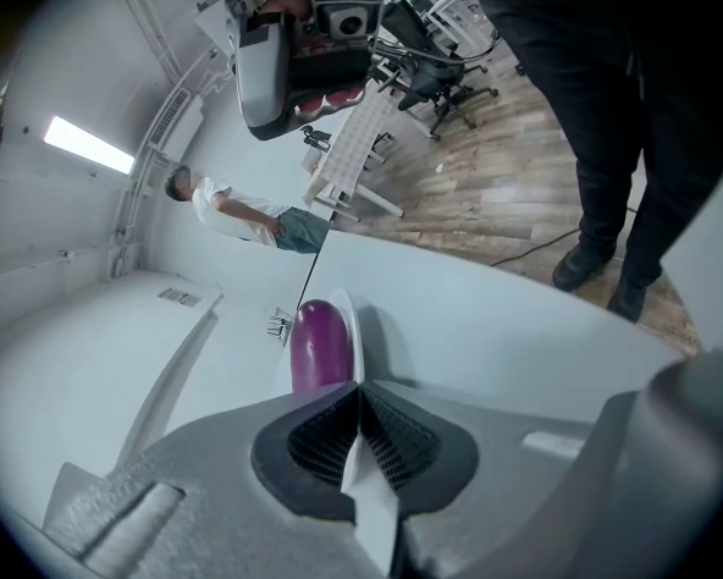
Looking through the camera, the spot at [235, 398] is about 124.1 centimeters away.
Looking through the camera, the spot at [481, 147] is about 92.1 centimeters away.
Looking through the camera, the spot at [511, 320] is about 6.9 centimeters away.
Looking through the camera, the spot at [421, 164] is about 145.3 centimeters away.
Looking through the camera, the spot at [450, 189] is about 110.7 centimeters away.
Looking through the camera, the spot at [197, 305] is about 201.4 centimeters away.
